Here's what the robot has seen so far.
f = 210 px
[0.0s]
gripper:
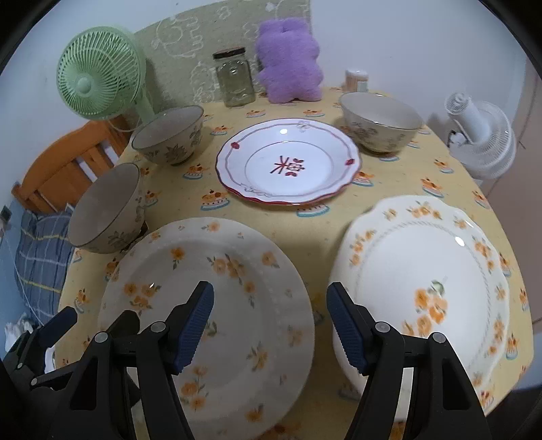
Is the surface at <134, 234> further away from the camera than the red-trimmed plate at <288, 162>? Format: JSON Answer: {"estimate": false}
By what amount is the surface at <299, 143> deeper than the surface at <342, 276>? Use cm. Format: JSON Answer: {"estimate_cm": 13.7}
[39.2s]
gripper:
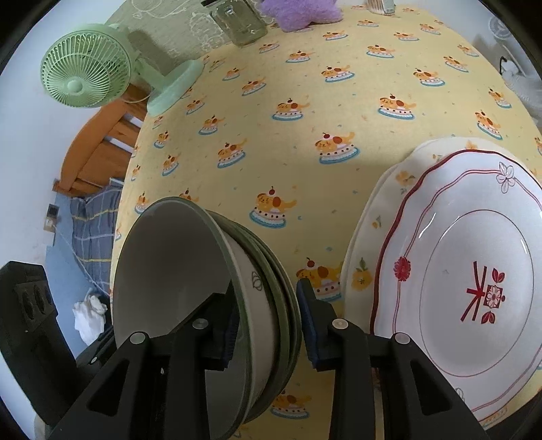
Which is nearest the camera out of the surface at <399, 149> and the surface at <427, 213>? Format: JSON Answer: {"estimate": "surface at <427, 213>"}
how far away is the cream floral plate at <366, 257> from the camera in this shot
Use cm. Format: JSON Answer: {"estimate_cm": 10.5}
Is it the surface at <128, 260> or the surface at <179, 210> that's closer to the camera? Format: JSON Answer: {"estimate": "surface at <179, 210>"}
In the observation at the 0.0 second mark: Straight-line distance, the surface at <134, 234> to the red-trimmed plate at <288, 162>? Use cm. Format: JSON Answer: {"estimate_cm": 21.2}
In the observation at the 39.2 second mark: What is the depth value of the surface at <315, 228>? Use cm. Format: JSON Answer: {"estimate_cm": 16.4}
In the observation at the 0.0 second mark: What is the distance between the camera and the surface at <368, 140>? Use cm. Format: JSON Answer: {"estimate_cm": 23.5}
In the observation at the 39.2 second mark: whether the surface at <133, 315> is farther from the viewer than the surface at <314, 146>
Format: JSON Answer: {"estimate": false}
